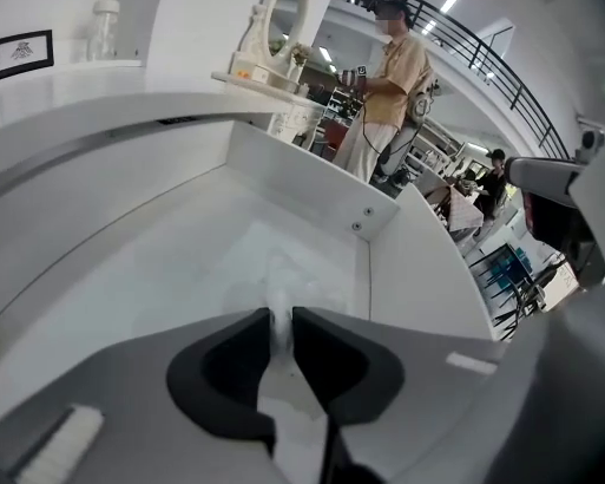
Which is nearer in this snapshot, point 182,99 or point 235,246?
point 182,99

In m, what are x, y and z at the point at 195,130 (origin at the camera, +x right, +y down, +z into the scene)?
(-0.127, -0.133, 0.164)

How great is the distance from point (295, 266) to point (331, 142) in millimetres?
4466

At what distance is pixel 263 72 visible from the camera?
2.353 feet

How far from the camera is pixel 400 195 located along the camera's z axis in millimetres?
259

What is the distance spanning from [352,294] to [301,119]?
1.02 metres

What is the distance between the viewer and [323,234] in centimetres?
25.6

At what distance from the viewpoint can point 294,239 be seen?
22.5 centimetres

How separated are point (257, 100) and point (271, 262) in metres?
0.18

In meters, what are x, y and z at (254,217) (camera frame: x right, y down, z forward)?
(-0.062, -0.031, 0.218)

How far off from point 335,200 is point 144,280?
256 mm

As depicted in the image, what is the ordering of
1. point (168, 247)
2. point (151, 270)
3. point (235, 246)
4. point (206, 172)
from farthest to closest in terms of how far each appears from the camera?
point (206, 172) → point (235, 246) → point (168, 247) → point (151, 270)

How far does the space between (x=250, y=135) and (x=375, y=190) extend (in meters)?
0.21

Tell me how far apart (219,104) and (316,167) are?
16.3 cm

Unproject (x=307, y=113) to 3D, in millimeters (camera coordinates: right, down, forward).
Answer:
(47, -795, 944)

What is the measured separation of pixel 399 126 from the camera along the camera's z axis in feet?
3.35

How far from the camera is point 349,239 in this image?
27.6cm

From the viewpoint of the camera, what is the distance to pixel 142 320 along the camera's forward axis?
9.6cm

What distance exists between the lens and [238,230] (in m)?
0.19

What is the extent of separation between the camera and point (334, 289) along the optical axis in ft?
0.66

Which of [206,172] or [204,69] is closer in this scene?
[206,172]

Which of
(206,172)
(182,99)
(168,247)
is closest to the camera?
(182,99)

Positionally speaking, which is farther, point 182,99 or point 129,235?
point 129,235
